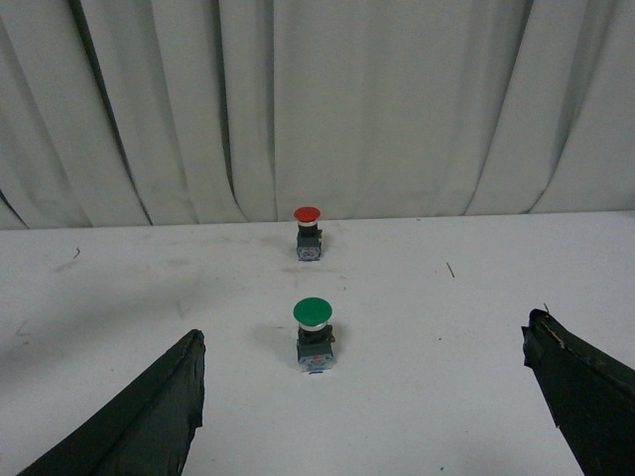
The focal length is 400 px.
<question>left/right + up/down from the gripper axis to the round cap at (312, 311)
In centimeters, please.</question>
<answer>1.5 cm left, 18.3 cm down.</answer>
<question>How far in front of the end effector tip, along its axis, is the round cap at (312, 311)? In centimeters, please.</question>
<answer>22.6 cm.</answer>
